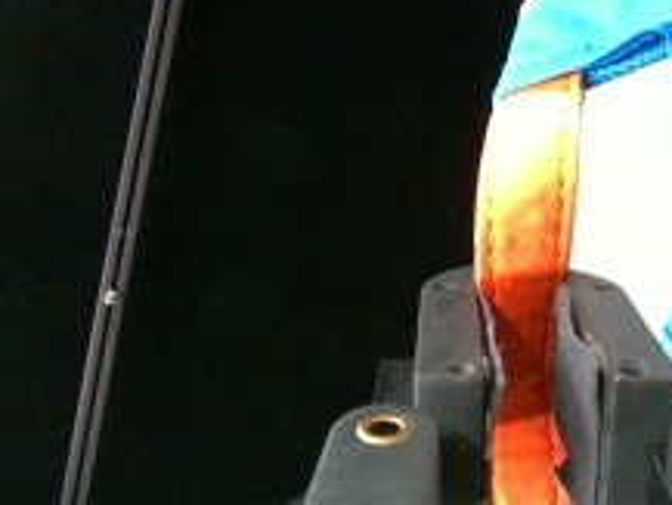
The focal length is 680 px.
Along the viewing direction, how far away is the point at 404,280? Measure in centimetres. 120.1 centimetres
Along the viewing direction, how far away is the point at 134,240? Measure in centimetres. 111.9 centimetres
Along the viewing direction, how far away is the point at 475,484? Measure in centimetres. 8.1 centimetres
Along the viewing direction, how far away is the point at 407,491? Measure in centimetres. 6.5 centimetres
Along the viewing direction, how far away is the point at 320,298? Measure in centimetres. 118.9 centimetres
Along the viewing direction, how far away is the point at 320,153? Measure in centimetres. 115.0 centimetres
